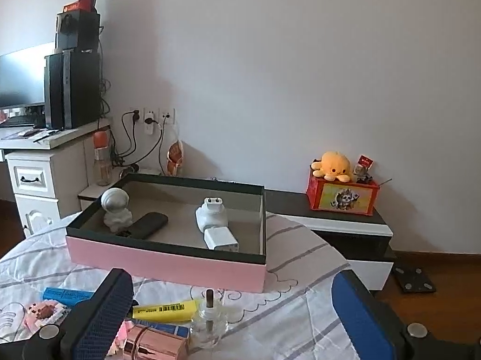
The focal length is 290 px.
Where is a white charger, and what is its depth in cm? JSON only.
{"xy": [220, 239], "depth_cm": 42.6}
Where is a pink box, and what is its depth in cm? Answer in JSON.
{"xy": [166, 260], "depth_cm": 35.3}
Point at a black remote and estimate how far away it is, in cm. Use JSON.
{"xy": [148, 225], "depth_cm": 47.0}
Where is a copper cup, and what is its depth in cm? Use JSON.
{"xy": [154, 353], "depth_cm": 22.2}
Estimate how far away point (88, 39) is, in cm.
113.2
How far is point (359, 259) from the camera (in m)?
1.191
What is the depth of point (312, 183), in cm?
136.6
